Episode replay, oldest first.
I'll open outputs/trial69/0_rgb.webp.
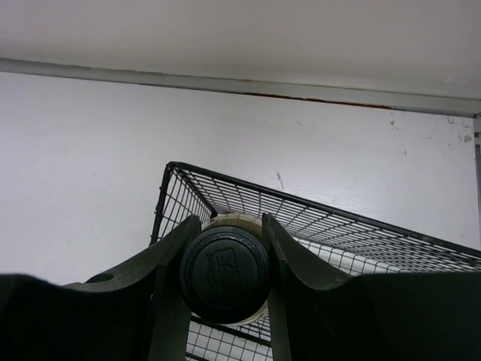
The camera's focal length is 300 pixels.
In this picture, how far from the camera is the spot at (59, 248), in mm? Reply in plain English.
The camera is 385 mm from the spot at (59, 248).

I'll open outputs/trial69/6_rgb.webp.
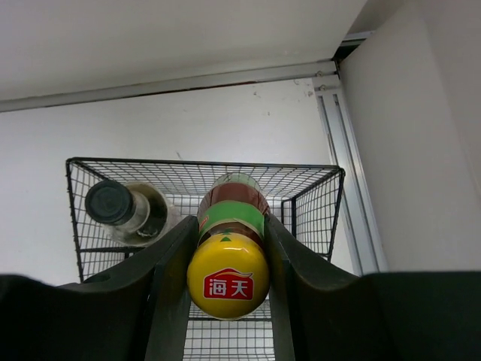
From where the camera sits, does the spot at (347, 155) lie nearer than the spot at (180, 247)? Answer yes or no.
No

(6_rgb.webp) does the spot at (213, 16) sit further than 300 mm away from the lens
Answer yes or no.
Yes

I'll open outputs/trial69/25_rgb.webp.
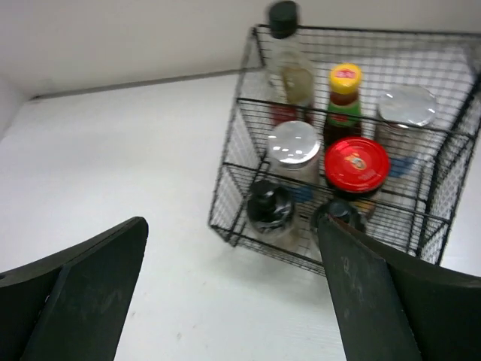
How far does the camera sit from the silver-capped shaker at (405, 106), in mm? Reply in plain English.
About 310 mm from the camera.

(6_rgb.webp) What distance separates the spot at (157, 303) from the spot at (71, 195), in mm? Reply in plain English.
approx 233 mm

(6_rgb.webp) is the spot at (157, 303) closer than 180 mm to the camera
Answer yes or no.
Yes

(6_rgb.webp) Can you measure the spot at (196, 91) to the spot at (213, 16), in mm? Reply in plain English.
I get 144 mm.

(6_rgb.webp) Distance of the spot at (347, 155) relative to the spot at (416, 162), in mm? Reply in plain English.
121 mm

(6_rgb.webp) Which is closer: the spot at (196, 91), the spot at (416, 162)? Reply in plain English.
It's the spot at (416, 162).

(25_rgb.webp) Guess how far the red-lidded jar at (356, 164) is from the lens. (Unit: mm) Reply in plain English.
Around 313 mm.

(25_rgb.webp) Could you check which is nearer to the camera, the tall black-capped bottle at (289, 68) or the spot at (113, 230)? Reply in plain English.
The spot at (113, 230) is in front.

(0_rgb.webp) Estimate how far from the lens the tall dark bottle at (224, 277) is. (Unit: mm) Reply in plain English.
I'd say 96 mm.

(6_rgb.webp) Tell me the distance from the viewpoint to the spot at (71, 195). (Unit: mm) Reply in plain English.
Depth: 266 mm.

